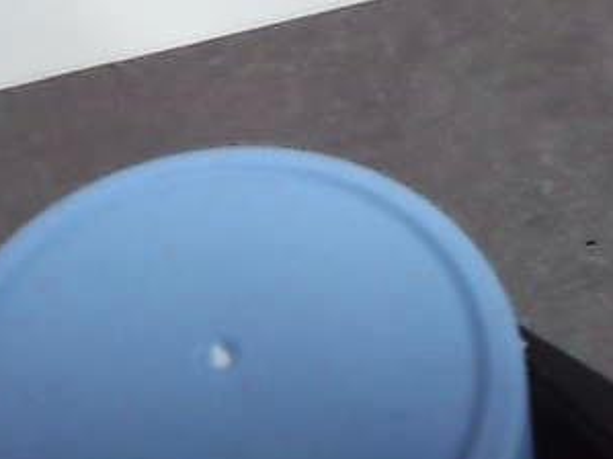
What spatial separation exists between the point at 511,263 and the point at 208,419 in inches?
17.11

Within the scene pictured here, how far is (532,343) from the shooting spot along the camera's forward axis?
0.125m

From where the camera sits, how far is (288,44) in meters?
0.665

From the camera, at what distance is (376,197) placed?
10.1 cm

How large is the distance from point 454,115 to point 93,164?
0.232m

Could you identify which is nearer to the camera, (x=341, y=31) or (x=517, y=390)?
(x=517, y=390)

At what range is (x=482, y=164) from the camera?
22.27 inches

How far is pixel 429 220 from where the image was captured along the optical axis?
3.90 inches

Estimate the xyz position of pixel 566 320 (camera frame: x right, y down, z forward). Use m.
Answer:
(0.129, 0.045, 0.476)

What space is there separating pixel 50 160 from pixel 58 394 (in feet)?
1.623

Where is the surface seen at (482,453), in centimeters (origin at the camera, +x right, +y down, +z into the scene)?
(1.5, 2.0, 8.4)

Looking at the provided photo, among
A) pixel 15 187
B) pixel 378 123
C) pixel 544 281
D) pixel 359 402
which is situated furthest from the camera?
pixel 378 123

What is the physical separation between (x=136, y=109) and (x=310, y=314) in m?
0.528

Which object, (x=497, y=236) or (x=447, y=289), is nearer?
(x=447, y=289)

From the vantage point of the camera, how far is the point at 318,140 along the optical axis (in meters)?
0.580

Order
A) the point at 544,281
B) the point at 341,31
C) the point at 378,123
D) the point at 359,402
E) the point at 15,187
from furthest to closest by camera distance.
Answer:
the point at 341,31
the point at 378,123
the point at 15,187
the point at 544,281
the point at 359,402

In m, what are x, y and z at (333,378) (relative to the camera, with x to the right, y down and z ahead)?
(0.002, 0.014, 0.089)

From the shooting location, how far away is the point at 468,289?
0.094m

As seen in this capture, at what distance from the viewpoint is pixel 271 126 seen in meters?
0.590

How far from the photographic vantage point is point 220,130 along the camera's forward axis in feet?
1.926

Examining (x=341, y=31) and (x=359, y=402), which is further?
(x=341, y=31)

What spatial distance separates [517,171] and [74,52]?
30.1cm
